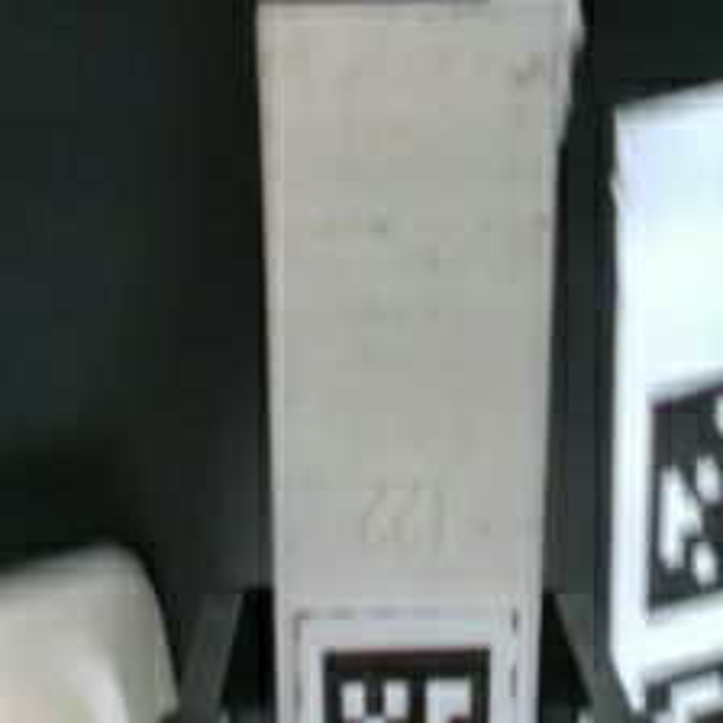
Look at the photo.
Need the farther of pixel (153, 179) and pixel (621, 560) from the camera.
=> pixel (621, 560)
So how far away from us is pixel (156, 192) in this picture in inches?
=> about 5.5 inches
Tell me the distance from the viewpoint to pixel (624, 62). I need it in inches.
=> about 5.8 inches
Where along the depth axis is pixel (647, 85), counting from the camera in inches?
=> about 5.8 inches
Along the viewing direction, how far away is pixel (608, 204) in inches?
=> about 6.0 inches
How far from the camera would you say pixel (59, 330) is in inches?
=> about 5.6 inches
